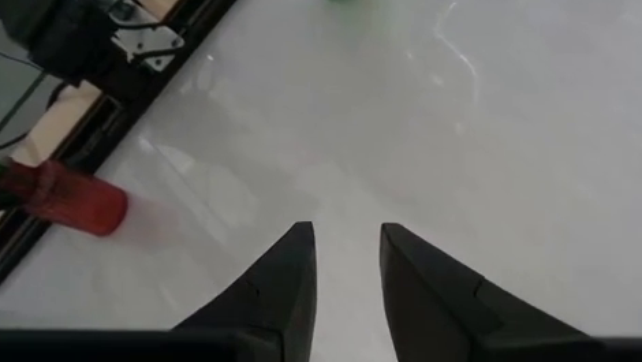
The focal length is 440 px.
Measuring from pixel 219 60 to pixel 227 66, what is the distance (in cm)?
1.8

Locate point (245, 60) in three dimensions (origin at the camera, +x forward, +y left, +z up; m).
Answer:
(0.503, 0.087, 0.138)

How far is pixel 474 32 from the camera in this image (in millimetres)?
393

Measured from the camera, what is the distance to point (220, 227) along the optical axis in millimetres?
435

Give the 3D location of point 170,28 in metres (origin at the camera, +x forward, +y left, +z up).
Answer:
(0.550, 0.191, 0.194)

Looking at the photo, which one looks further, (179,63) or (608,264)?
(179,63)

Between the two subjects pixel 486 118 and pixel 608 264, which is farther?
pixel 486 118

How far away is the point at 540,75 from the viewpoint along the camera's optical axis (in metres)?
0.355

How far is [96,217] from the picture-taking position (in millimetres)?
463

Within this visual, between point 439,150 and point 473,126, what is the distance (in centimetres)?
3.3

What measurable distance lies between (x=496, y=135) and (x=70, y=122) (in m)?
0.532

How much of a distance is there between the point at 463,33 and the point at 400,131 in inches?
4.21

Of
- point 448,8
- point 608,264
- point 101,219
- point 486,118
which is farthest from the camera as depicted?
point 101,219

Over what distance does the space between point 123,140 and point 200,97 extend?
11.8 centimetres

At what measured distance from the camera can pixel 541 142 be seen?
1.108 feet

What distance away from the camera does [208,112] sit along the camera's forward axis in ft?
1.636

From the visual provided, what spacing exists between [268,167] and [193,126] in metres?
0.124

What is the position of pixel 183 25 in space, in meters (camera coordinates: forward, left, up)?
(0.551, 0.174, 0.197)

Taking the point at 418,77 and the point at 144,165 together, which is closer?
the point at 418,77

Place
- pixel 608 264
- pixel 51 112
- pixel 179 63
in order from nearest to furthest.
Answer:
pixel 608 264 < pixel 179 63 < pixel 51 112

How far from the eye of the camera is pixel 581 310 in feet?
0.957

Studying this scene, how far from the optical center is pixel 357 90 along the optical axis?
424 mm

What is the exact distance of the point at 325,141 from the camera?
1.374ft
